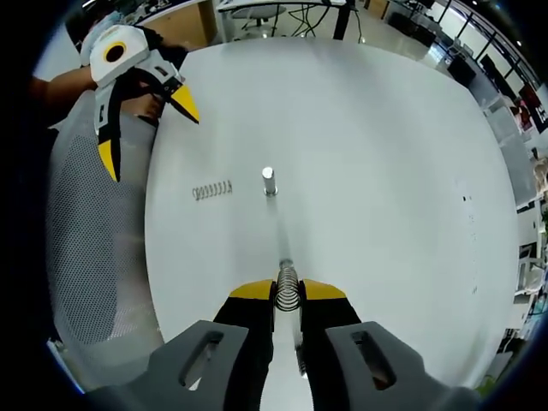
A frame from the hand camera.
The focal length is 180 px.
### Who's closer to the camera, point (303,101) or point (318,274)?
point (318,274)

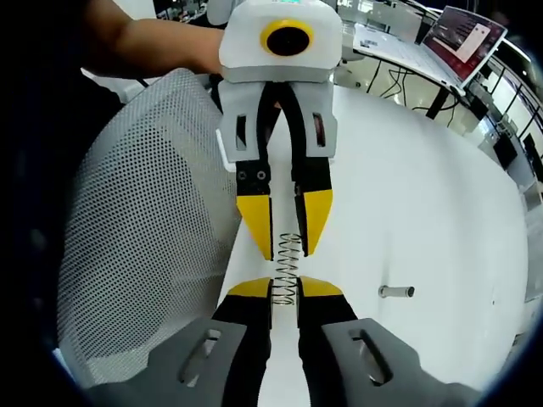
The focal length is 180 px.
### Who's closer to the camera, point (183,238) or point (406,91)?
point (183,238)

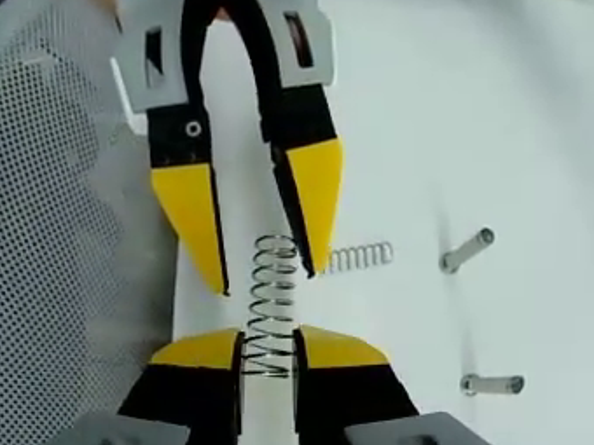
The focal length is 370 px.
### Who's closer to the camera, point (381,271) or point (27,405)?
point (27,405)

